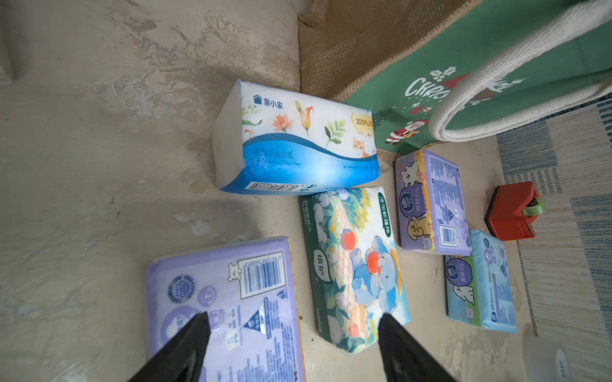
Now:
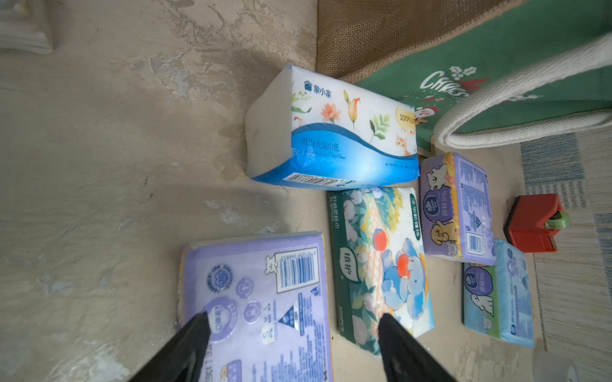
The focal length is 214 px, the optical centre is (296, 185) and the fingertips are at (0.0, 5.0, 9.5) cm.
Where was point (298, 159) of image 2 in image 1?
[251, 168]
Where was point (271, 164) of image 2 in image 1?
[232, 175]
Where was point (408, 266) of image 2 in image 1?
[379, 263]
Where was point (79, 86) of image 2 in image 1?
[40, 114]
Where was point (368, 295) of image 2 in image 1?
[340, 294]
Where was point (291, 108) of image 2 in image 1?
[241, 121]
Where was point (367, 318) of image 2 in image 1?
[340, 317]
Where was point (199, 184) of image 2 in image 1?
[167, 199]
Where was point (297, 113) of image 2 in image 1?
[248, 125]
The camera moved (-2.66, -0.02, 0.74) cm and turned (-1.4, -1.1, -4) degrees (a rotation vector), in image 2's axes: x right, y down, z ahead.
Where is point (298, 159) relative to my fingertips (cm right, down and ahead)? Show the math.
Same point in image 1: (251, 168)
Lens distortion: small
Without the rotation = (251, 168) rotated by (1.4, 1.1, 4) degrees = (257, 160)
Disparity in x = 257 - 298 = -41 px
Pixels from centre = 257 - 296 = -39 px
Depth = (focal length * move right - pixels from centre * move ahead) / disparity = (214 * (-2.66) - (-39) * 0.74) / (-41) = (-569.24 - (-28.86)) / (-41) = -540.38 / (-41) = 13.2 cm
Right of the camera = (x - centre x) * depth / focal length = (298 - 296) * 13.2 / 214 = 0.1 cm
Down from the camera = (y - centre y) * depth / focal length = (159 - 185) * 13.2 / 214 = -1.6 cm
From the fingertips = (right, down, depth) - fingertips = (0.1, -1.6, 13.2) - (0.0, 5.0, 9.5) = (0.1, -6.6, 3.7) cm
Would the fingertips close on that exact spot? no
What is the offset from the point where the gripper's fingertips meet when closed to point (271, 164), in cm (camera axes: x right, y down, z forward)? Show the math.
Same point in image 1: (232, 175)
Lens distortion: small
Without the rotation = (232, 175) rotated by (1.4, 1.1, 4) degrees = (237, 166)
Disparity in x = 237 - 271 = -34 px
Pixels from centre = 237 - 296 = -59 px
Depth = (focal length * move right - pixels from centre * move ahead) / disparity = (214 * (-2.66) - (-59) * 0.74) / (-34) = (-569.24 - (-43.66)) / (-34) = -525.58 / (-34) = 15.5 cm
Right of the camera = (x - centre x) * depth / focal length = (271 - 296) * 15.5 / 214 = -1.8 cm
Down from the camera = (y - centre y) * depth / focal length = (164 - 185) * 15.5 / 214 = -1.5 cm
From the fingertips = (right, down, depth) - fingertips = (-1.8, -1.5, 15.5) - (0.0, 5.0, 9.5) = (-1.8, -6.5, 6.0) cm
Would the fingertips close on that exact spot? no
